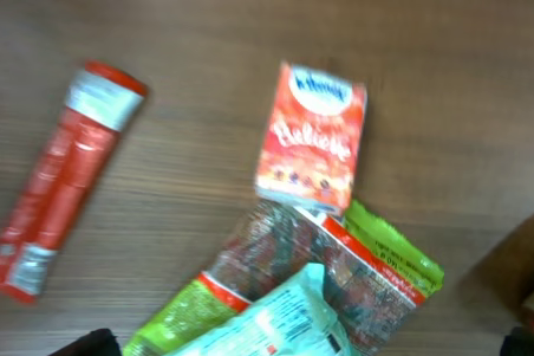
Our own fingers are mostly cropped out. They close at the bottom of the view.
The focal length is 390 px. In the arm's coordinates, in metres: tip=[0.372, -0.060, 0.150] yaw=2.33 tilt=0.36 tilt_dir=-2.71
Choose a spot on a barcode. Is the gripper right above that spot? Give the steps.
Barcode: at (30, 271)
Where the gripper would land: (283, 242)
Gap right in the picture ≈ -0.153 m
Gap up in the picture ≈ -0.019 m
Picture right, in the arm's axes = (cos(yaw), sin(yaw)) = (cos(2.33), sin(2.33)) = (-0.688, 0.725)
Picture up, in the arm's axes = (-sin(yaw), cos(yaw)) = (-0.725, -0.688)
Move = gap right × picture right + gap up × picture up = -0.153 × (-0.688, 0.725) + (-0.019) × (-0.725, -0.688) = (0.119, -0.098) m
Target = tip + move = (0.372, -0.060) + (0.119, -0.098) = (0.491, -0.158) m
Distance to move = √(0.119² + (-0.098)²) = 0.154 m
Lined up (within 0.02 m)? 0.154 ≥ 0.02, so no
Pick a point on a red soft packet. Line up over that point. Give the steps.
Red soft packet: at (105, 92)
Where the gripper would land: (283, 242)
Gap right in the picture ≈ -0.100 m
Gap up in the picture ≈ 0.085 m
Picture right, in the arm's axes = (cos(yaw), sin(yaw)) = (cos(2.33), sin(2.33)) = (-0.688, 0.725)
Picture up, in the arm's axes = (-sin(yaw), cos(yaw)) = (-0.725, -0.688)
Move = gap right × picture right + gap up × picture up = -0.100 × (-0.688, 0.725) + 0.085 × (-0.725, -0.688) = (0.007, -0.131) m
Target = tip + move = (0.372, -0.060) + (0.007, -0.131) = (0.379, -0.191) m
Distance to move = √(0.007² + (-0.131)²) = 0.131 m
Already lined up (within 0.02 m)? 0.131 ≥ 0.02, so no
